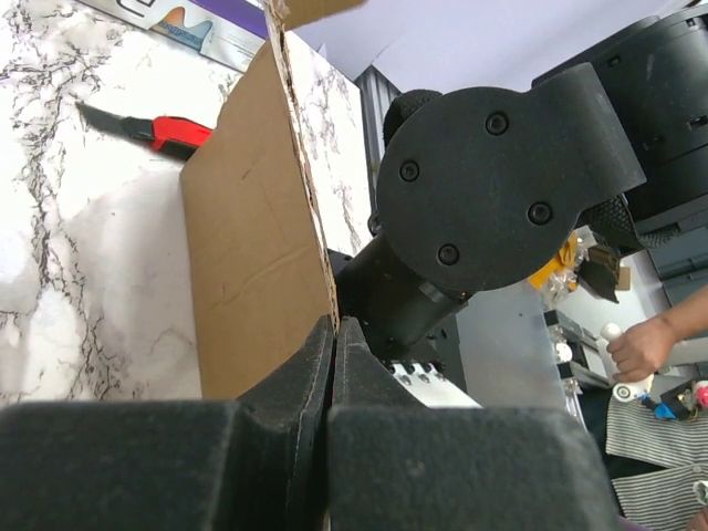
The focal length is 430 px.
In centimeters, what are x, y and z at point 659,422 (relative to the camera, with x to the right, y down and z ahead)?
(66.0, 32.9, 93.3)

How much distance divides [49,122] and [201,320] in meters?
0.16

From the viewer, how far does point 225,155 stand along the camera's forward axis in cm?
26.3

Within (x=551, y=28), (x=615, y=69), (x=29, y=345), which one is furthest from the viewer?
(x=551, y=28)

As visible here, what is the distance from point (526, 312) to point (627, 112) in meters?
0.70

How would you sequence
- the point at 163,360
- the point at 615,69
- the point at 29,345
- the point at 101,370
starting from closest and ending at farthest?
the point at 615,69, the point at 29,345, the point at 101,370, the point at 163,360

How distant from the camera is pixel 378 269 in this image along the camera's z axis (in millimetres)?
212

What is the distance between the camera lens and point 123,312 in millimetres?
266

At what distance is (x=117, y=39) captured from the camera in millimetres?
336

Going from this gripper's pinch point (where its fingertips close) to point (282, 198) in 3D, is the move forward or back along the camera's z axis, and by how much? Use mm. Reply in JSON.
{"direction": "forward", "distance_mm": 57}

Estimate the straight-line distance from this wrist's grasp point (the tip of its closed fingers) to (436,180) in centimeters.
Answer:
5.8

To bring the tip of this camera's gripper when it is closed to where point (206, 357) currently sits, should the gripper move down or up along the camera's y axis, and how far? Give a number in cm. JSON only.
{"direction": "down", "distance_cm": 3.8}

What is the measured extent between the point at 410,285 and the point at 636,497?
1.00m

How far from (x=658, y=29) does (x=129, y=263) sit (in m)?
0.30

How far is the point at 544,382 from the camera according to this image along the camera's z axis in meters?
0.77

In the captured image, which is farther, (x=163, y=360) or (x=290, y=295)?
(x=163, y=360)

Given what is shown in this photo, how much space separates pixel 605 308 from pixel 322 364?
73.44 inches

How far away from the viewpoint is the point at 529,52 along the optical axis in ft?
2.23

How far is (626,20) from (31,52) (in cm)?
76.1

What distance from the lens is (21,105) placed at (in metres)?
0.26

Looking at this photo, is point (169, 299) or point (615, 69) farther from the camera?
point (169, 299)

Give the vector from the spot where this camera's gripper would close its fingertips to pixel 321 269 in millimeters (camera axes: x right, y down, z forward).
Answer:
(-9, -19, 32)

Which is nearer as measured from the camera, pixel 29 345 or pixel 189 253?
pixel 29 345

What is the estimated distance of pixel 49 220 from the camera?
252 mm

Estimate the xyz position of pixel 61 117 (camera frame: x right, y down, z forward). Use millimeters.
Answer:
(-193, -100, 279)

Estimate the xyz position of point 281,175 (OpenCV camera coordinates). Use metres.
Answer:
(-0.036, -0.046, 0.207)

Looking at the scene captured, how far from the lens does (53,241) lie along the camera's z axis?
0.25m
